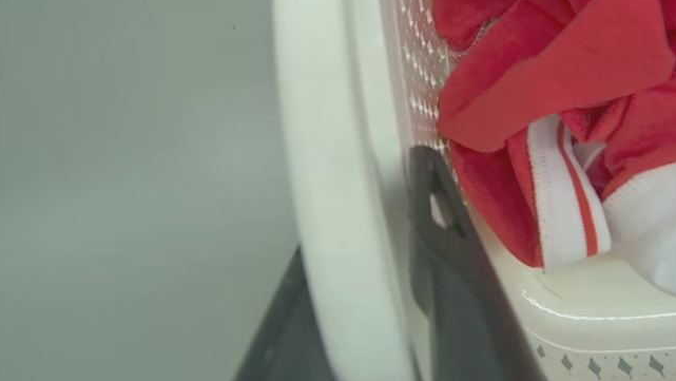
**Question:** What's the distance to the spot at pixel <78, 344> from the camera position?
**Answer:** 37.2 centimeters.

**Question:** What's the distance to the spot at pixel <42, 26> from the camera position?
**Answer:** 39.2 centimeters.

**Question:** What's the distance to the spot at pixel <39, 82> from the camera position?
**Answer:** 39.6 centimeters.

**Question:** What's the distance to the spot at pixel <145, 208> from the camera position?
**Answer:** 38.2 centimeters.

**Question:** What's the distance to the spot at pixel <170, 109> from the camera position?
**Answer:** 38.2 centimeters.

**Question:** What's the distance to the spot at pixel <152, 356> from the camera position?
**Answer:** 36.1 centimeters.

